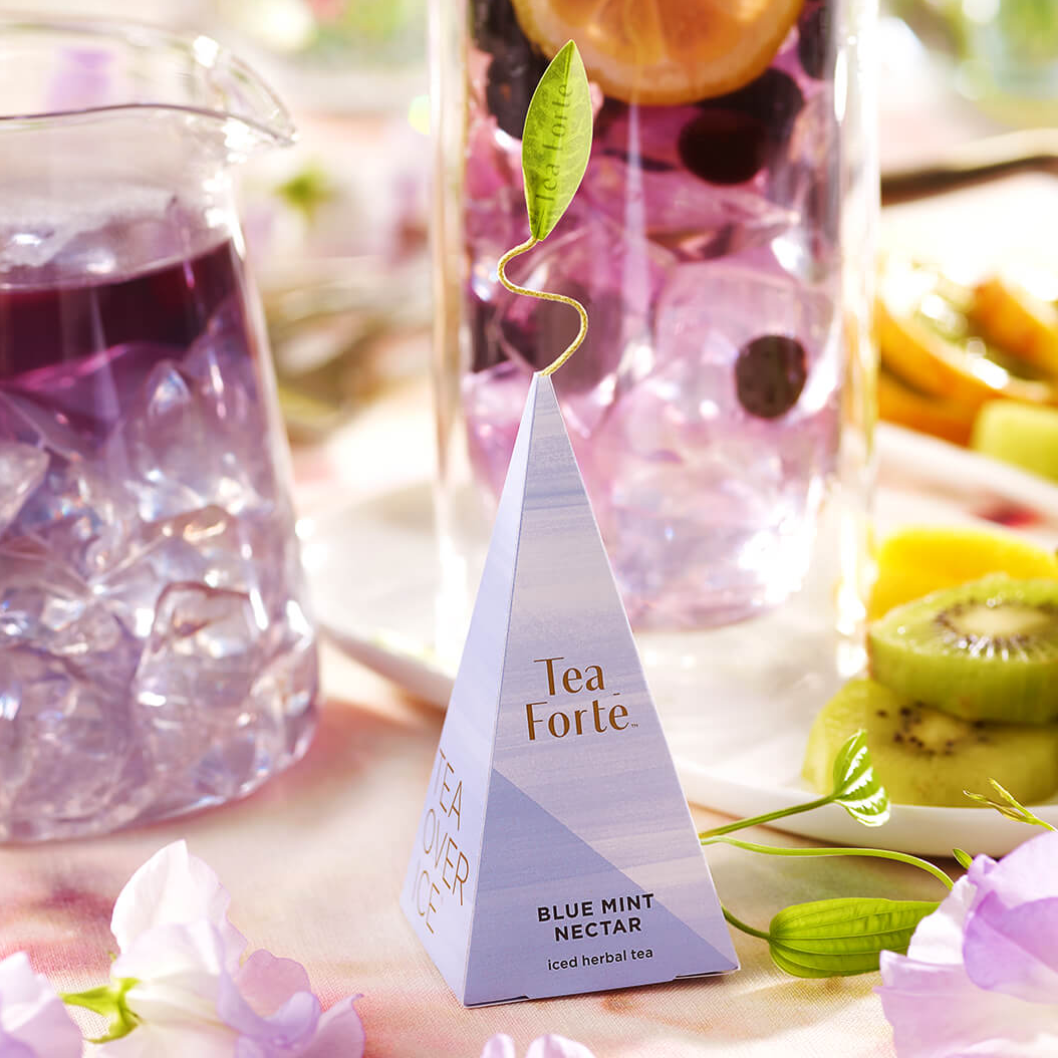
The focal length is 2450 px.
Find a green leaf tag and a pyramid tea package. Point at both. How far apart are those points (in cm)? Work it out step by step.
Green leaf tag: at (556, 140), depth: about 35.0 cm
Pyramid tea package: at (555, 717), depth: about 37.7 cm
Offset across the image: about 8.4 cm
Depth offset = 37.7 - 35.0 = 2.7 cm
Straight-line distance = sqrt(offset across the image^2 + depth offset^2) = sqrt(8.4^2 + 2.7^2) = 8.8 cm
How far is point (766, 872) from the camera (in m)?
0.420
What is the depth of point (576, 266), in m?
0.458
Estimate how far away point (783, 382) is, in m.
0.466
